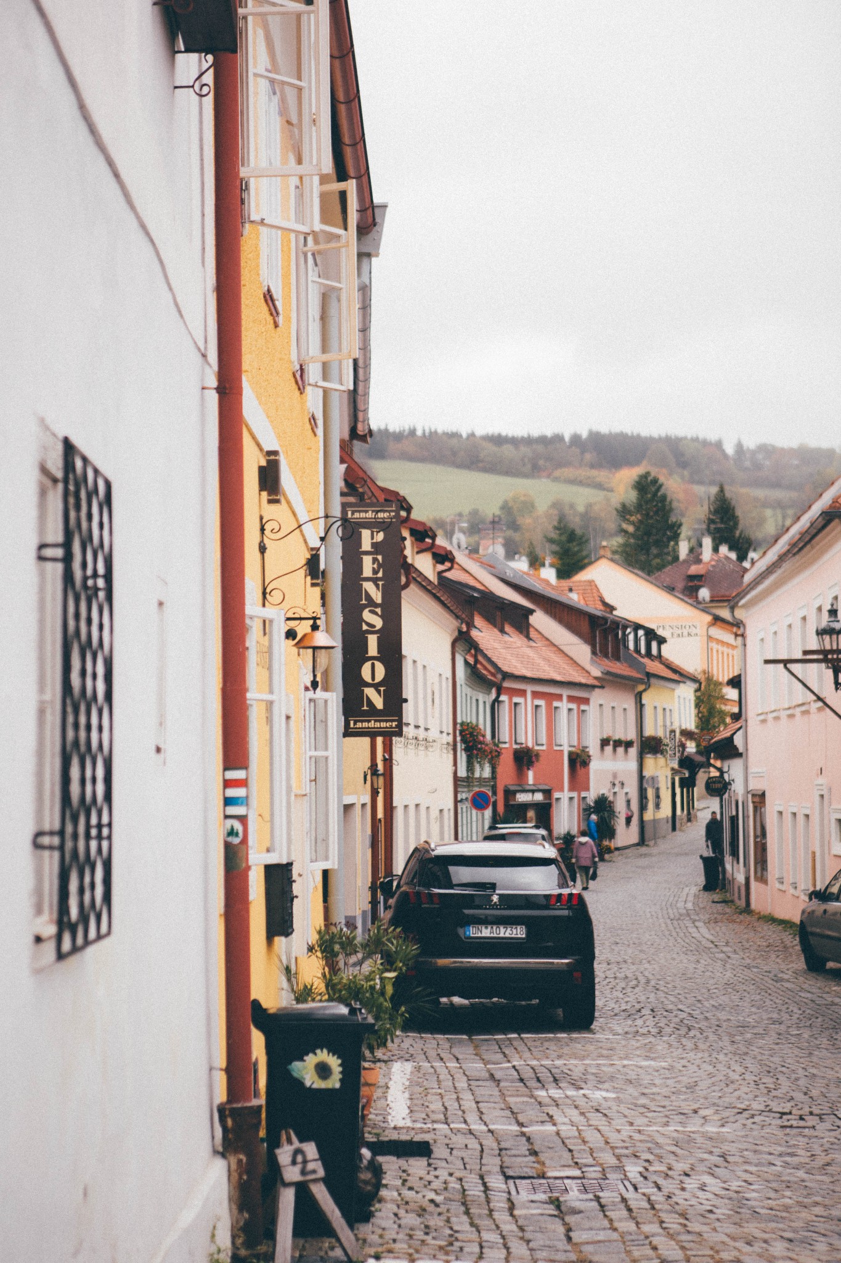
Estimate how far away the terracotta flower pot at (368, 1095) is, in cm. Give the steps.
Endpoints: (367, 1064), (366, 1122)
True size ~ 31.6 cm
Apparent size = sqrt((367 - 366)**2 + (1122 - 1064)**2) = 58 px
Focal length ~ 1590 px
Distance = focal length * true size / apparent size = 1590 * 31.6 / 58 = 866.3 cm
